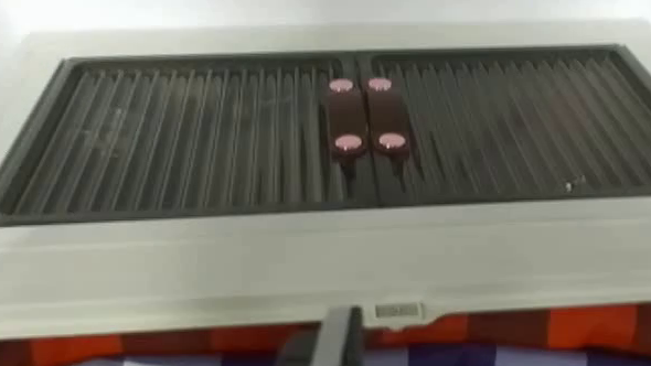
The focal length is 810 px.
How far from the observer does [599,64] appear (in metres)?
0.548

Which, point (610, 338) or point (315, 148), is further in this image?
point (315, 148)

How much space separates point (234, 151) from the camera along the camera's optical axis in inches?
18.10

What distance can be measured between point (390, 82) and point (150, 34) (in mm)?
190

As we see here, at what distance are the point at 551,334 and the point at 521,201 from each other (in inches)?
2.74

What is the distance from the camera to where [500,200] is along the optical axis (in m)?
0.407

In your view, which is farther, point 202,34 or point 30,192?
point 202,34

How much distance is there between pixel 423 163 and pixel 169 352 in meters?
0.166

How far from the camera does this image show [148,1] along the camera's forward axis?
600 mm

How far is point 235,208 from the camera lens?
1.342ft

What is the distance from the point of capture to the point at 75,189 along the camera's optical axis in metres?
0.436

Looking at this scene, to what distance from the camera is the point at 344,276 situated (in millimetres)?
363

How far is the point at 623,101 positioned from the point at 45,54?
38.6cm

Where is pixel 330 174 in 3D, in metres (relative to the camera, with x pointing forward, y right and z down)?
(0.436, 0.003, -0.004)

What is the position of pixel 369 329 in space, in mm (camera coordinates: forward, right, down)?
(377, 21, 69)

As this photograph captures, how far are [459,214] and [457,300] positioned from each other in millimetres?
55

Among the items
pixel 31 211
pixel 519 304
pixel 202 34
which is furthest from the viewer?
pixel 202 34

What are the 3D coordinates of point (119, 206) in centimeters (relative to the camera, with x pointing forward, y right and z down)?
(41.9, -10.1, 1.3)

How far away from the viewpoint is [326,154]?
453mm

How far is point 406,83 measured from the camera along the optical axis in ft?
1.727

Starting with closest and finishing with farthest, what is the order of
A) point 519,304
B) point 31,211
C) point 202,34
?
point 519,304
point 31,211
point 202,34

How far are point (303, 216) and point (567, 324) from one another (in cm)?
13.9

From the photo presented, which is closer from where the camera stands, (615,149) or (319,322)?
(319,322)
